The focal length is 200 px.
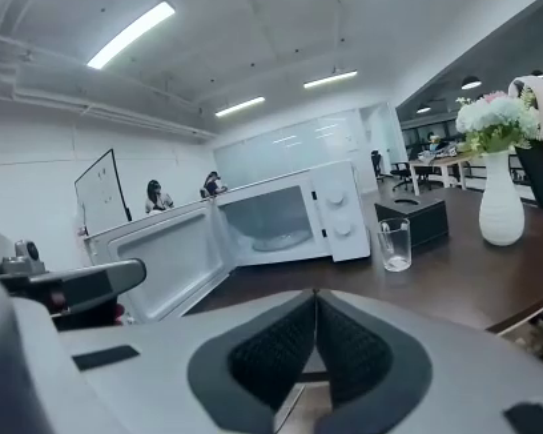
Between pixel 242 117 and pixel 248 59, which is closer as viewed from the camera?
pixel 248 59

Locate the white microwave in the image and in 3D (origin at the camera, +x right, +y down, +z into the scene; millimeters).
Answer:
[286,215], at (49, -6, 658)

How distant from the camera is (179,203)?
15.057 feet

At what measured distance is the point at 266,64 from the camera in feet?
13.349

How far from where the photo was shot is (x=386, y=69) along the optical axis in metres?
3.959

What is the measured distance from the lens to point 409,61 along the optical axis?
2.854 meters

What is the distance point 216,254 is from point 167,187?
4.343 m

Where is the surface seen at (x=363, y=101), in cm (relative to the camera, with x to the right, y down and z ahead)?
(240.2, -310.9, 444.8)

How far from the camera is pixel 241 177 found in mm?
5736

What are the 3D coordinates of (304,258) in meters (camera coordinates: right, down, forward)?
(0.090, 0.120, 0.563)

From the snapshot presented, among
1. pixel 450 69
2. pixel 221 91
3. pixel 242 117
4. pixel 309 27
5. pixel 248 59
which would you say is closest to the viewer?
pixel 450 69

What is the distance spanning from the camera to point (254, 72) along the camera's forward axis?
431.8cm

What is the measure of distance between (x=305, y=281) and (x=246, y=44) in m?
4.535

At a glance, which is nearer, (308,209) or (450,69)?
(308,209)

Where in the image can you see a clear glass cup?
[393,246]

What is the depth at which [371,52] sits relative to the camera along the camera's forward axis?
141.96 inches

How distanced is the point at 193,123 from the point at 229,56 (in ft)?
6.594

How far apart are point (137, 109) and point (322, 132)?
4331 mm

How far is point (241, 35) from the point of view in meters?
2.917
